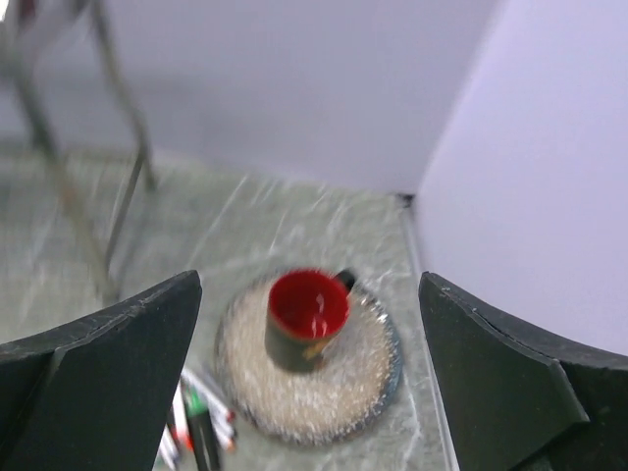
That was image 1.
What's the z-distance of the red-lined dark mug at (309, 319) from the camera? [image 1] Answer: 564 millimetres
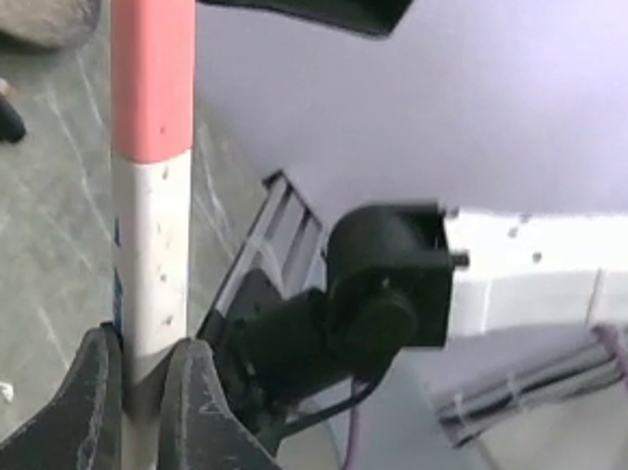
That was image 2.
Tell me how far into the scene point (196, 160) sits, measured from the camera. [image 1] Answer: 817 millimetres
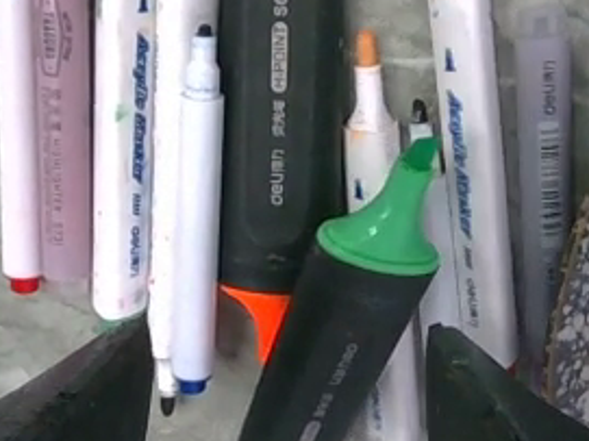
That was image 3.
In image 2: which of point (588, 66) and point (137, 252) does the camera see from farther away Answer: Point (588, 66)
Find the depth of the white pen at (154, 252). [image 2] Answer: 122 millimetres
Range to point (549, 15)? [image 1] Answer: 474 millimetres
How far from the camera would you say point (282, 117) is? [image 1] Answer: 737 millimetres
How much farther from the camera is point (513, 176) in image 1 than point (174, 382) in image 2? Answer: 394 millimetres
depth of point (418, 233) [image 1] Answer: 803 millimetres
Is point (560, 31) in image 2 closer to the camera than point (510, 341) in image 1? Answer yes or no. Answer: No
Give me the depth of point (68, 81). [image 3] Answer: 183 millimetres
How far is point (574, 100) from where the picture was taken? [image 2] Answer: 758 millimetres
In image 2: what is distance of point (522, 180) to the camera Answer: 791 millimetres
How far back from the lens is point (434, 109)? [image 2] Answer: 774 millimetres
